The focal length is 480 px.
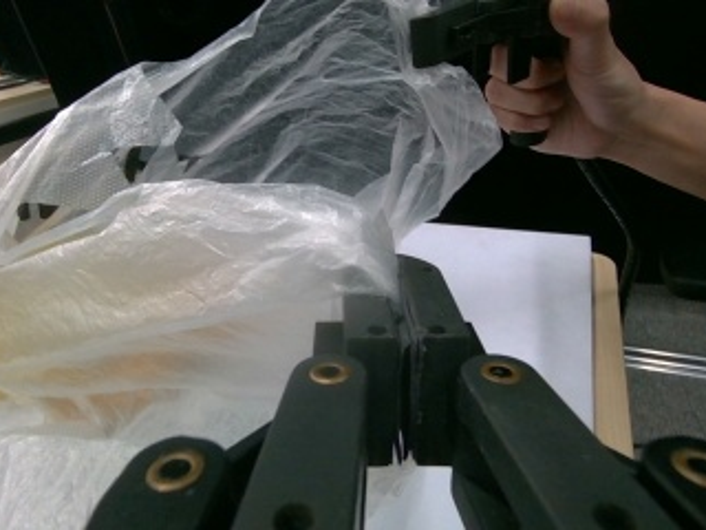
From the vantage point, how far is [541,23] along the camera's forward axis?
0.816 ft

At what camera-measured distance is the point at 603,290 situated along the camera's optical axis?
1.554 feet

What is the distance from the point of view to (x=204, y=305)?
148 mm

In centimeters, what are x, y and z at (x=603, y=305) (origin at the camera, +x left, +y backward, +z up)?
(-23.5, -45.3, -3.8)

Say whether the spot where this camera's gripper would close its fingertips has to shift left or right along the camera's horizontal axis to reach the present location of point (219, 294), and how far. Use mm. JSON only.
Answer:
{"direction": "left", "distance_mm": 49}

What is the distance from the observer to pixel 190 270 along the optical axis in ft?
0.490

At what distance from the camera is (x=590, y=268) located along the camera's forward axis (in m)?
0.488

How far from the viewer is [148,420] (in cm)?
16.2

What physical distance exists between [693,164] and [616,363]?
0.162 metres

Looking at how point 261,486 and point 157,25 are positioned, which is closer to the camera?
point 261,486

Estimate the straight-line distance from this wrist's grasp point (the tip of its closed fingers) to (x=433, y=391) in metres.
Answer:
0.037

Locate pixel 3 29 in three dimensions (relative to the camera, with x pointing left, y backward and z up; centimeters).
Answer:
(135.4, -179.3, 91.0)

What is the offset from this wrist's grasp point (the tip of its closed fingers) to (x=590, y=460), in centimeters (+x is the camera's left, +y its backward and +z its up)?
(-1.9, 5.9, -1.5)

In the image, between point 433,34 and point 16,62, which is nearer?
point 433,34

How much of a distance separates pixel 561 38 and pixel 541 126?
57 mm

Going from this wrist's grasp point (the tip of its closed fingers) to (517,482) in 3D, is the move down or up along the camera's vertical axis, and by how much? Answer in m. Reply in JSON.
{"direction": "down", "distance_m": 0.018}

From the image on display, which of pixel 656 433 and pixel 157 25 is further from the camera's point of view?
pixel 157 25

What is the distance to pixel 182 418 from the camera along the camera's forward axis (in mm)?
161

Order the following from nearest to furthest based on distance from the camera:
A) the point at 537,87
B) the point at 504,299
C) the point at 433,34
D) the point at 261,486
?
the point at 261,486, the point at 433,34, the point at 537,87, the point at 504,299

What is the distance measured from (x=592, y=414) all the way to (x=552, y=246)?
23.6 centimetres

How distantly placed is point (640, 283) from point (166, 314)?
4.535 ft

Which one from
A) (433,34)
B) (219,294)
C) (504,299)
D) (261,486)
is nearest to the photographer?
(261,486)

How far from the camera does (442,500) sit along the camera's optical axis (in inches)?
11.65

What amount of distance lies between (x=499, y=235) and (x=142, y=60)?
1313mm

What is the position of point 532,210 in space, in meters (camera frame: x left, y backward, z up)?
(-0.493, -1.324, 0.148)

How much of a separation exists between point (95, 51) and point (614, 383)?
4.868 feet

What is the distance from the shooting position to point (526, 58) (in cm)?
26.7
